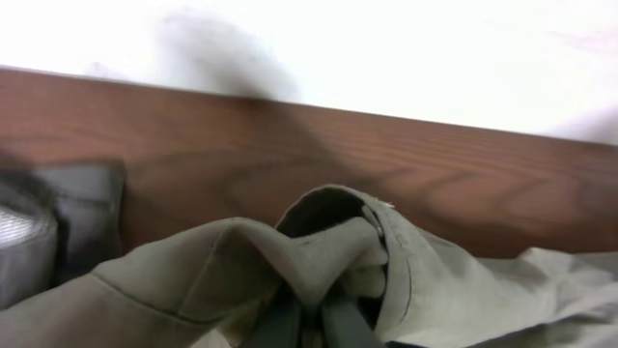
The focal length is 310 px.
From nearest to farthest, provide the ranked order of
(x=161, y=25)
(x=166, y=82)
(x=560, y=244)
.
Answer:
(x=161, y=25) → (x=166, y=82) → (x=560, y=244)

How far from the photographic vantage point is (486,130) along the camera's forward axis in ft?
1.334

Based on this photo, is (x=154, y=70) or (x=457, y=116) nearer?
(x=154, y=70)

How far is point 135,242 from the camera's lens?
0.814 feet

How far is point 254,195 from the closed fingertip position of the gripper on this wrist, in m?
0.201

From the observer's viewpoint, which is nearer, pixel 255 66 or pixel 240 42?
pixel 240 42

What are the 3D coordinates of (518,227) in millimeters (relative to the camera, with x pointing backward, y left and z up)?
(-360, -239, -62)

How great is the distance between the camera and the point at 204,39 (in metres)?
0.255

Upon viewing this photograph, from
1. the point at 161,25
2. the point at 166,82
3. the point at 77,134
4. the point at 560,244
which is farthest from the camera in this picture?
the point at 560,244

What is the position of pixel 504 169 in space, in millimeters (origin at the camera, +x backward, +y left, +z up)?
(-390, -241, 6)

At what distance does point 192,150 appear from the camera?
0.950 feet

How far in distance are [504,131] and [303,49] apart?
1.001 feet

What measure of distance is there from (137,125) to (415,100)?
0.280 metres

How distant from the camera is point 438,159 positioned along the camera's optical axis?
0.366m

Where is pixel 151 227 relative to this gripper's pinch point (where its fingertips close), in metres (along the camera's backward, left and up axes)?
(-0.160, 0.130, -0.010)

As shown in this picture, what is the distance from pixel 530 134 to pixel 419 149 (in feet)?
0.605

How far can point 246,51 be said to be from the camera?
0.269 m

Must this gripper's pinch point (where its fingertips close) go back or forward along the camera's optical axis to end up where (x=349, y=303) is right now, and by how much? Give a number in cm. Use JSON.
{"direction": "back", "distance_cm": 2.5}

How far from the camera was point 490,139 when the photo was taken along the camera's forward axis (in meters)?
0.403

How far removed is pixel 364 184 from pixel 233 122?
14.7 centimetres

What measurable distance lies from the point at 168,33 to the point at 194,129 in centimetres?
8.5

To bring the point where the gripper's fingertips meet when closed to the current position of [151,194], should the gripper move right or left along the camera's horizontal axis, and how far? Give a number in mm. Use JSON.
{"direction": "left", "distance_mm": 135}

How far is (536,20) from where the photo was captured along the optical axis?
250 millimetres

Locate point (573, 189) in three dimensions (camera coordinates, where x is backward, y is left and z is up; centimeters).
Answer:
(-40.9, -34.4, -2.0)

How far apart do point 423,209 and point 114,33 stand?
0.325 metres

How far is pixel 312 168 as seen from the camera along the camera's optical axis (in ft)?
1.038

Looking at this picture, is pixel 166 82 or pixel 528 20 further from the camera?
pixel 166 82
